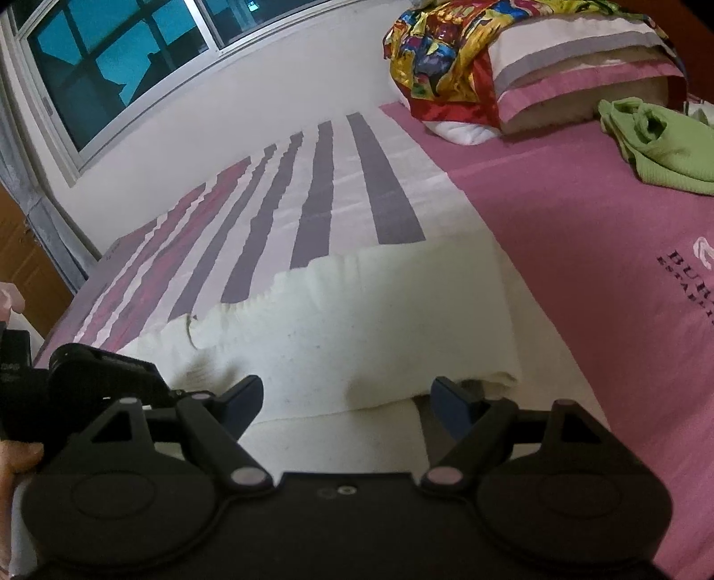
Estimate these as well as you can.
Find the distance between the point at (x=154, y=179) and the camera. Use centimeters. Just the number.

110.8

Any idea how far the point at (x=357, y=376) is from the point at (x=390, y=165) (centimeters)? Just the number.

40.2

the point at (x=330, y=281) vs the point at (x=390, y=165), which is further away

point at (x=390, y=165)

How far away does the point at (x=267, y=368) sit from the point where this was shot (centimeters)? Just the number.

27.0

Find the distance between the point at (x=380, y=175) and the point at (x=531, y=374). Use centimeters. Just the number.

40.3

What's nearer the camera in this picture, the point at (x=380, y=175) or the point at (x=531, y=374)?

point at (x=531, y=374)

